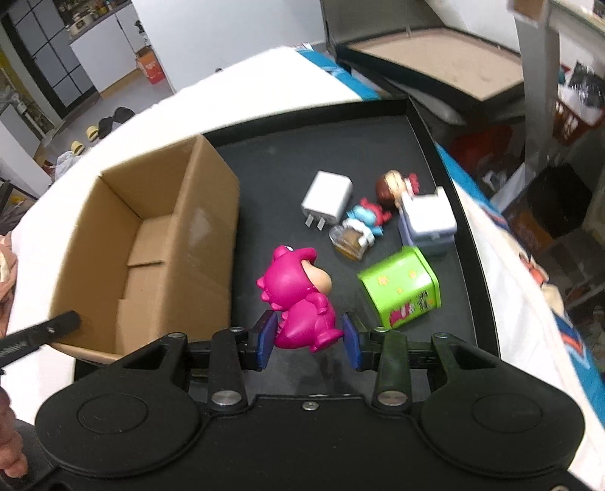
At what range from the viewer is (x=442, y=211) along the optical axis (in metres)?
0.22

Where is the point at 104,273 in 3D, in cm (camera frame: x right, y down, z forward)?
(-22.0, 2.6, 24.4)

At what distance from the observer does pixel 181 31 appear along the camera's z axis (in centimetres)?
97.5

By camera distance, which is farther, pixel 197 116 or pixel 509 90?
pixel 197 116

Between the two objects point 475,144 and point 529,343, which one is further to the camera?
point 475,144

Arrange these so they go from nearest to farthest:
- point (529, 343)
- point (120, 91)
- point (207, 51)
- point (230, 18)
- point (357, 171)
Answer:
point (529, 343) → point (357, 171) → point (230, 18) → point (207, 51) → point (120, 91)

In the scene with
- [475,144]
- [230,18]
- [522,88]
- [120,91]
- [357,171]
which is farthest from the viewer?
[120,91]

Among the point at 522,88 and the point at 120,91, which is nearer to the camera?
the point at 522,88

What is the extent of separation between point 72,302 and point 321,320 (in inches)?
9.34

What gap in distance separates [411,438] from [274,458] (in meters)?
0.03

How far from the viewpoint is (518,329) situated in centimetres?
19.3

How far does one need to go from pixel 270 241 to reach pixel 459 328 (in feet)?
0.65

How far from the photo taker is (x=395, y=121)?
33.5cm

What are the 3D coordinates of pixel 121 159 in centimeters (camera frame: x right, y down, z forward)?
(-36.0, -17.1, 43.2)

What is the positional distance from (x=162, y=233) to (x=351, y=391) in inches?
10.35

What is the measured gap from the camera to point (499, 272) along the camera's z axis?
0.718 ft

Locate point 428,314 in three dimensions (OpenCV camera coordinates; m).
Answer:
(0.102, 0.057, 0.223)

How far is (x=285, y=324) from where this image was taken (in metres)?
0.13

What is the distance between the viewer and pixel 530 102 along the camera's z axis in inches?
10.36

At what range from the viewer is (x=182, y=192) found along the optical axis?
0.19 meters

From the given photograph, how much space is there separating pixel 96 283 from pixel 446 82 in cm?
52.3

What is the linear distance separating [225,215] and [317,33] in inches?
63.43

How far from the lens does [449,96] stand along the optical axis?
34.8 centimetres
